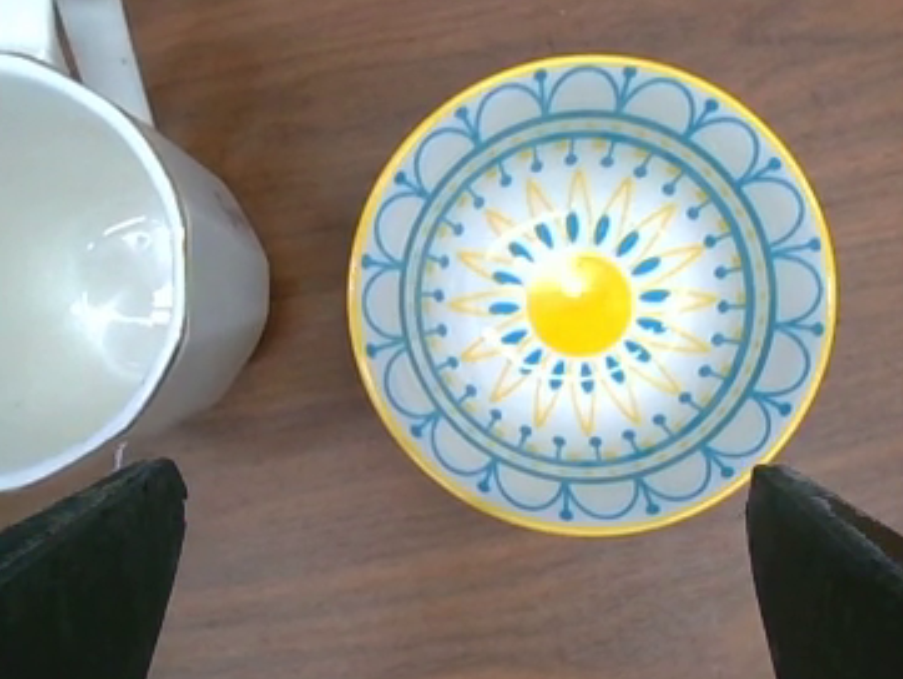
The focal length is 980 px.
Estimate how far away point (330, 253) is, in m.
0.29
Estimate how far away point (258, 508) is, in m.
0.29
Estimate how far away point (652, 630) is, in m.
0.30
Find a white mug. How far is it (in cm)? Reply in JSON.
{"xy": [6, 280], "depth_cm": 25.5}
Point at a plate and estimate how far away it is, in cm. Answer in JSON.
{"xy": [592, 280], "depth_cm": 28.7}
